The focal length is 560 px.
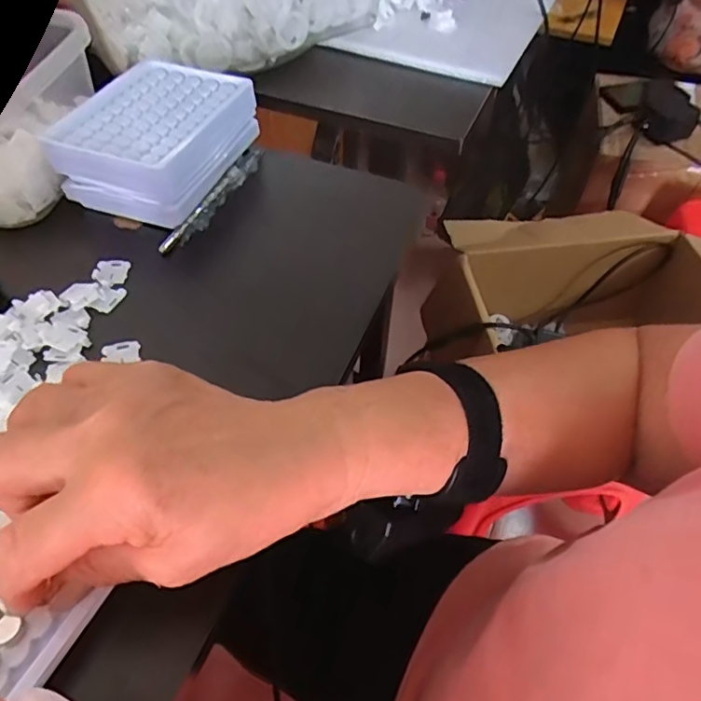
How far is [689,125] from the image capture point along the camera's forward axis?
3.311 ft

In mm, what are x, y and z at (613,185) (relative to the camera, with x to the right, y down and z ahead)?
(479, -299, 1015)

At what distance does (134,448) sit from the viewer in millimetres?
187

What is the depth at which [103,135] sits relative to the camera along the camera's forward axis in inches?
15.19

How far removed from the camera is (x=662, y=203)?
103.1cm

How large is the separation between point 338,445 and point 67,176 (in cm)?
30.2

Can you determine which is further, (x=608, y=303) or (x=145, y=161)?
(x=608, y=303)

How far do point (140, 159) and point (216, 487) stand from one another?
260 millimetres

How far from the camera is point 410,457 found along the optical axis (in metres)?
0.241

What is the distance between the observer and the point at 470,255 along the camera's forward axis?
623mm

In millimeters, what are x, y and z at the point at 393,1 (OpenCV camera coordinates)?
(46, -371, 593)

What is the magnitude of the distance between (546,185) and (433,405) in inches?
52.52

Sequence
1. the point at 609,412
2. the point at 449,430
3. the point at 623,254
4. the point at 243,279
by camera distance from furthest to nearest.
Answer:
the point at 623,254
the point at 243,279
the point at 609,412
the point at 449,430

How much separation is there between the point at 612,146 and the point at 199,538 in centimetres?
104.0

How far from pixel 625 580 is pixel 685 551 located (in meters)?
0.024

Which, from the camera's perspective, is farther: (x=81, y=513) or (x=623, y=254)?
(x=623, y=254)

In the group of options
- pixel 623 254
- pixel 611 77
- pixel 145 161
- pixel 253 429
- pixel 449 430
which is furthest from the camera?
pixel 611 77

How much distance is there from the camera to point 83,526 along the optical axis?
18.3 centimetres

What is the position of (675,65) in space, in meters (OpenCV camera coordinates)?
(0.789, -0.692, 1.355)

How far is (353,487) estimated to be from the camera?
0.232 meters

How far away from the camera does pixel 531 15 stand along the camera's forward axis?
2.108 ft

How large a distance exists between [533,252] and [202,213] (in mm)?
403

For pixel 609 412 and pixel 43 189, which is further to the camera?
pixel 43 189
